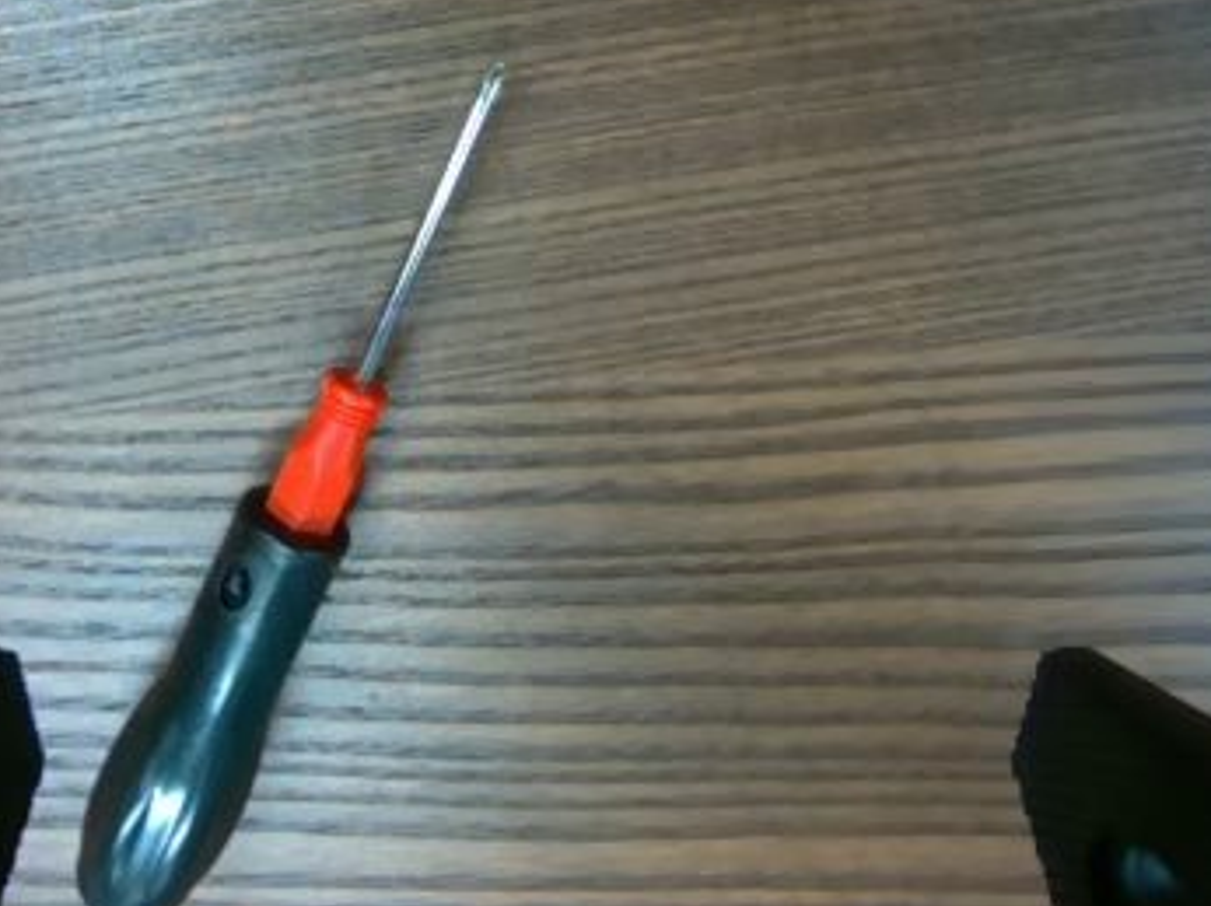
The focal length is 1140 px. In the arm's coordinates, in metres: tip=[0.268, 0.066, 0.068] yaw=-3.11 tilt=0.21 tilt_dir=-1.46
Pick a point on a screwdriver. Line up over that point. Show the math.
Screwdriver: pixel (176, 771)
Going straight down, the gripper lands at: (537, 386)
Gap right in the picture ≈ -0.055 m
Gap up in the picture ≈ -0.056 m
Picture right, in the arm's axes = (cos(yaw), sin(yaw)) = (cos(-3.11), sin(-3.11)) = (-1.000, -0.032)
Picture up, in the arm's axes = (-sin(yaw), cos(yaw)) = (0.032, -1.000)
Move = gap right × picture right + gap up × picture up = -0.055 × (-1.000, -0.032) + (-0.056) × (0.032, -1.000) = (0.053, 0.058) m
Goal = tip + move = (0.268, 0.066) + (0.053, 0.058) = (0.321, 0.124) m
Distance to move = √(0.053² + 0.058²) = 0.079 m
Already lined up (within 0.02 m)? 0.079 ≥ 0.02, so no
